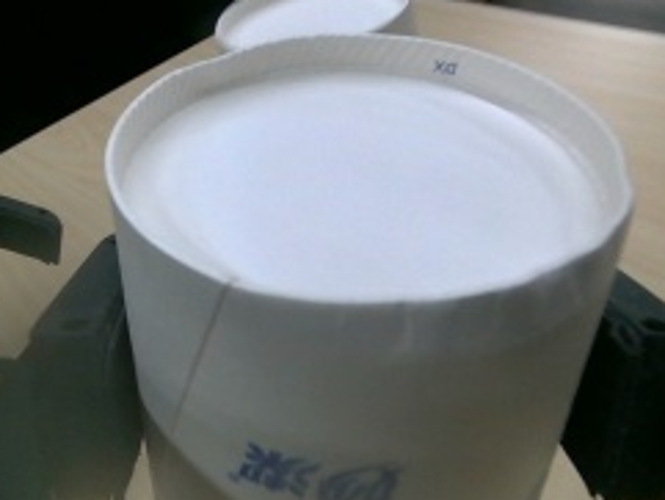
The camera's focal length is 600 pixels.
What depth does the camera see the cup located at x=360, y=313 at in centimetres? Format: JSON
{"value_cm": 5.2}
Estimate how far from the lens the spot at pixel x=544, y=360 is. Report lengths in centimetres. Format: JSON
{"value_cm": 6.3}
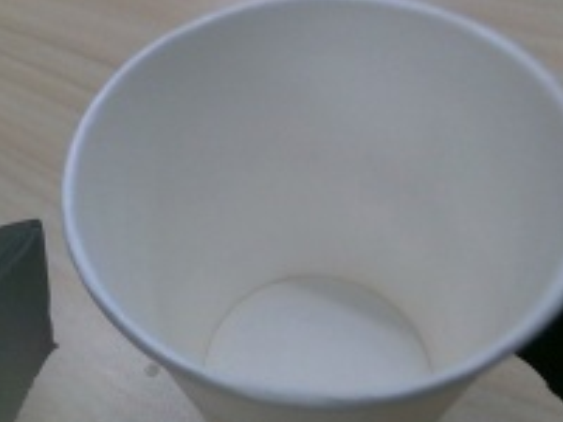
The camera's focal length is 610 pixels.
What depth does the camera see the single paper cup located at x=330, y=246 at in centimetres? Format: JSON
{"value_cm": 15.1}
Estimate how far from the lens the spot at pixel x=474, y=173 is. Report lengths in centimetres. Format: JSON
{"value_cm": 9.7}
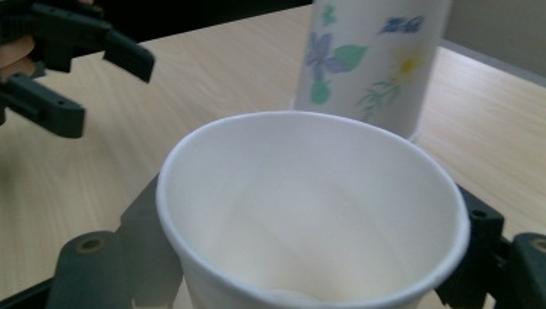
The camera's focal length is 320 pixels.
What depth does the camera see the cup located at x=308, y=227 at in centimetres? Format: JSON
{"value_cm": 10.1}
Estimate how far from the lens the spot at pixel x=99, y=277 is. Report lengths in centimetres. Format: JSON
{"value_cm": 5.3}
